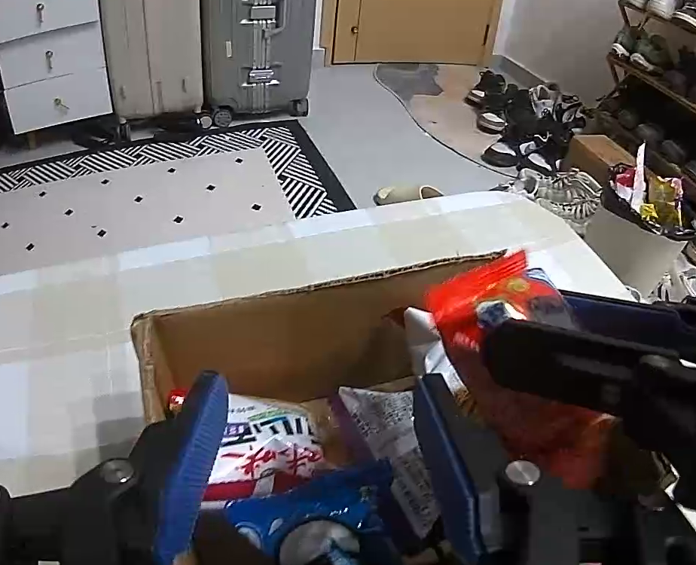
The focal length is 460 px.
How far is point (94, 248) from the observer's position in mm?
1199

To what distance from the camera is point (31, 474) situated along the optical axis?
0.772ft

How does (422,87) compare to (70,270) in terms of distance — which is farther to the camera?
(422,87)

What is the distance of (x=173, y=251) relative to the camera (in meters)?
0.402

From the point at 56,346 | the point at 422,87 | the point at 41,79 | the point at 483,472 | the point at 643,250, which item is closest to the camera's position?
the point at 483,472

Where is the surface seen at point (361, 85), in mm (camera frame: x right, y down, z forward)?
(78, -1014, 2228)

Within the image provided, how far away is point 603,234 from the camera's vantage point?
1110mm

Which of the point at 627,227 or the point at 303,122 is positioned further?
the point at 303,122

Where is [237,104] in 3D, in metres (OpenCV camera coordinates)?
(-0.443, -0.720, 1.731)

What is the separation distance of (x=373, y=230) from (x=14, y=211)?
57.19 inches

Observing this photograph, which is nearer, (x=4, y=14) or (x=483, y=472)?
(x=483, y=472)

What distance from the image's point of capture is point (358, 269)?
40.5cm

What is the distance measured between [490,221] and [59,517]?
475mm

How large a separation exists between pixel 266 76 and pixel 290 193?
0.587m

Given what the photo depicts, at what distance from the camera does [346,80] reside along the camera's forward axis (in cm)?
226.6

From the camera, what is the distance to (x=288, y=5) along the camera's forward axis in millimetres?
1494

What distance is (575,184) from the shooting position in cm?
147.6

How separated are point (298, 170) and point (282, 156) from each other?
0.380ft

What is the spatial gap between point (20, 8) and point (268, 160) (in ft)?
3.720

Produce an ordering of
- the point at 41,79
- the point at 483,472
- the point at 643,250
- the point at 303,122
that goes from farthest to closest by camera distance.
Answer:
the point at 303,122 → the point at 41,79 → the point at 643,250 → the point at 483,472

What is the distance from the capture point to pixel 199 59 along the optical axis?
1.550 metres

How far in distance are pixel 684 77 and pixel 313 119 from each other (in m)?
1.618

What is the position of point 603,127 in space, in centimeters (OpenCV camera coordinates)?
(119.2, -70.4, 181.7)
